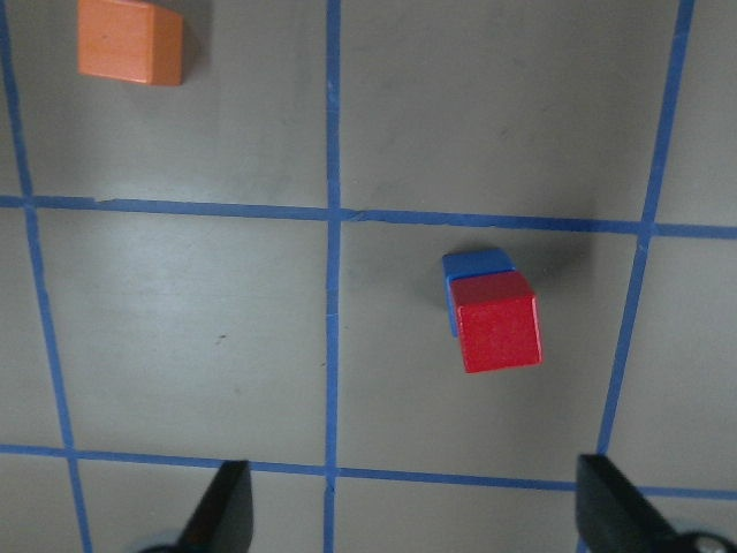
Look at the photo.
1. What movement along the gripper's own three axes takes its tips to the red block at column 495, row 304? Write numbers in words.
Six centimetres to the right, two centimetres up, seventeen centimetres forward.
